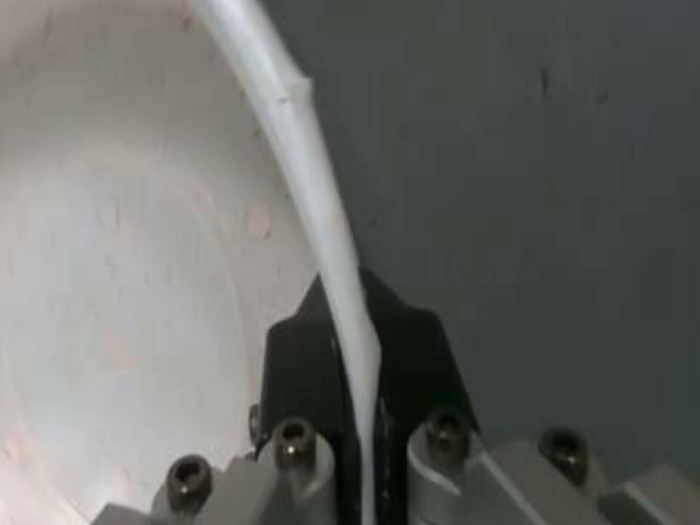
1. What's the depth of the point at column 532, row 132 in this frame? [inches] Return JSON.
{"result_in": 7.3}
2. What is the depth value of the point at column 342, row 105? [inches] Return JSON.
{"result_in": 8.3}
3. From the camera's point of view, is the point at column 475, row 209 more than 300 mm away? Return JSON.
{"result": false}
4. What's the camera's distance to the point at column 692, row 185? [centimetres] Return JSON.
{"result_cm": 17.2}
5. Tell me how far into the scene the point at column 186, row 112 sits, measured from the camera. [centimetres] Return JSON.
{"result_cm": 17.1}
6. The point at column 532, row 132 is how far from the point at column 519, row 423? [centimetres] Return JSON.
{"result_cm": 7.8}
